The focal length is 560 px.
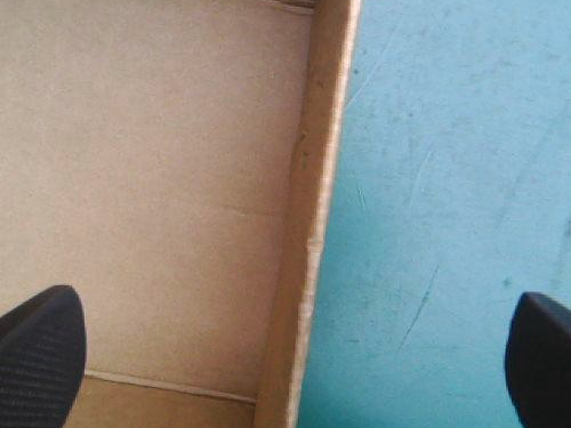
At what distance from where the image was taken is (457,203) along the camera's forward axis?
254mm

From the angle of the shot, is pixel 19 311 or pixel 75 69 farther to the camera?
pixel 75 69

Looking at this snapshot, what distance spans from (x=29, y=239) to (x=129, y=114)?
0.071m

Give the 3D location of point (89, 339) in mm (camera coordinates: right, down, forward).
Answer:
(-87, 56, 258)

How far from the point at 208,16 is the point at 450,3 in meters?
0.107

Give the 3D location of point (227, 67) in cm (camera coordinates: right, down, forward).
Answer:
(-2.6, -6.5, 24.7)

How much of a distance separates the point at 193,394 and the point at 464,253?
13.8 centimetres

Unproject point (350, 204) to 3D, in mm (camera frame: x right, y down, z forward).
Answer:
(29, -4, 254)

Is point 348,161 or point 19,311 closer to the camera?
point 19,311

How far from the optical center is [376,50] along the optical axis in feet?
0.810

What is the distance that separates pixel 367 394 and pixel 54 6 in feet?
0.727

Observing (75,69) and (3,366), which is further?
(75,69)

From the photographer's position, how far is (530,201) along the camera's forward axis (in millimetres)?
254

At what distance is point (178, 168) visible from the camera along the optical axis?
0.251 m

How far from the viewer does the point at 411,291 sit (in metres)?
0.258

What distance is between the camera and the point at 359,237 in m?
0.256

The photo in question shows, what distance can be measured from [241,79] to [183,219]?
0.068m

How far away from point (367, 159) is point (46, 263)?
0.492 feet

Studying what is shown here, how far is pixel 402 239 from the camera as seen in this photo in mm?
256

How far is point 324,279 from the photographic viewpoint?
10.10 inches

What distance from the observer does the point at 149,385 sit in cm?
26.1
